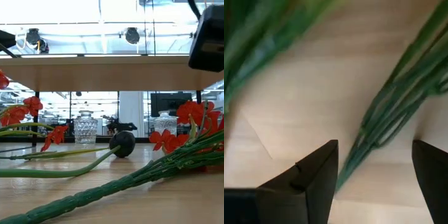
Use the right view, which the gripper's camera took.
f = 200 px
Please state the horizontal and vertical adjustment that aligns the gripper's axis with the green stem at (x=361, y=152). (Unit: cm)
0.7 centimetres left, 0.5 centimetres down

